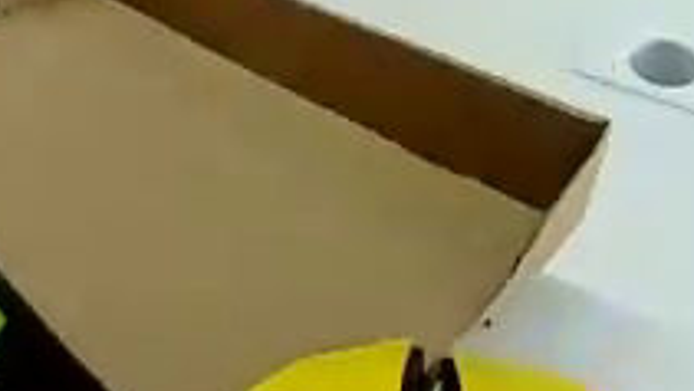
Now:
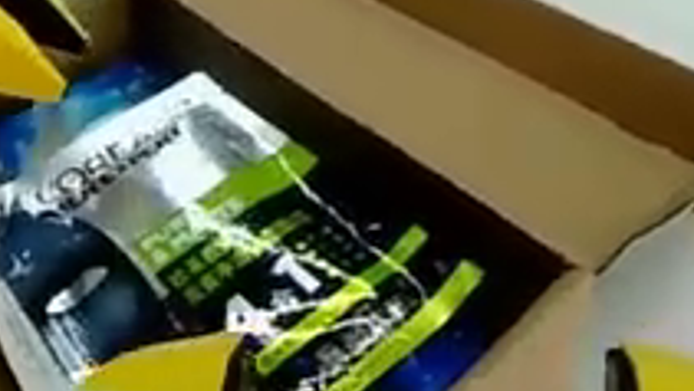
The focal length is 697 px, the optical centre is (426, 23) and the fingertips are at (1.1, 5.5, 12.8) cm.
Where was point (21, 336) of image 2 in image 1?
out of view
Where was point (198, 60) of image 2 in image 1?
out of view
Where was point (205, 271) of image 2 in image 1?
out of view
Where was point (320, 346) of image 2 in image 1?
out of view
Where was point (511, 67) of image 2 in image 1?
[309, 97]
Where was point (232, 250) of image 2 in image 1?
out of view
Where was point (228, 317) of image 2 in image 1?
out of view
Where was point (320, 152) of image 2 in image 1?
[16, 302]
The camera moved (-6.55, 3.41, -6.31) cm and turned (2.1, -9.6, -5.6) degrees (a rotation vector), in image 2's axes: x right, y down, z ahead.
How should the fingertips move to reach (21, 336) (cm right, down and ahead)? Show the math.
In image 1: out of view, so can't triangulate
Depth by eye ~ 18.1 cm
Right of the camera ~ -13.1 cm
Down from the camera ~ 10.1 cm
From the fingertips = (right, down, depth) - fingertips = (-13.1, 10.1, 18.1) - (1.1, 5.5, 12.8) = (-14.2, 4.6, 5.3) cm
If I closed now, would that point be between the fingertips? no
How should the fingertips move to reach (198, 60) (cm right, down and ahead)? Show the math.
In image 1: out of view, so can't triangulate
Depth by eye ~ 31.5 cm
Right of the camera ~ -10.7 cm
Down from the camera ~ 1.8 cm
From the fingertips = (right, down, depth) - fingertips = (-10.7, 1.8, 31.5) - (1.1, 5.5, 12.8) = (-11.8, -3.7, 18.7) cm
If I closed now, would that point be between the fingertips? no
